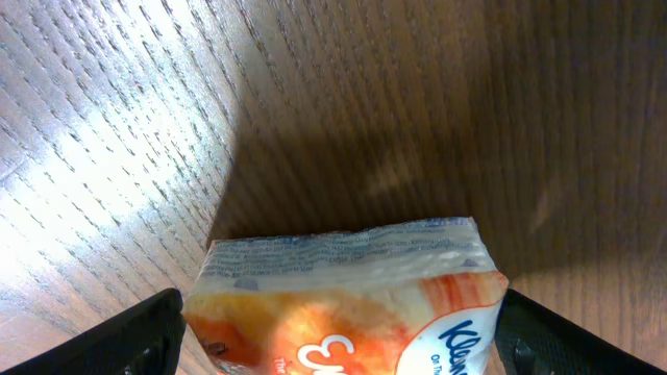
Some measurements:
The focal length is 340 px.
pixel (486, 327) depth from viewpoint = 7.7 cm
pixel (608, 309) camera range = 11.6 cm
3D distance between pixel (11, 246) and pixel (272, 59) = 10.0 cm
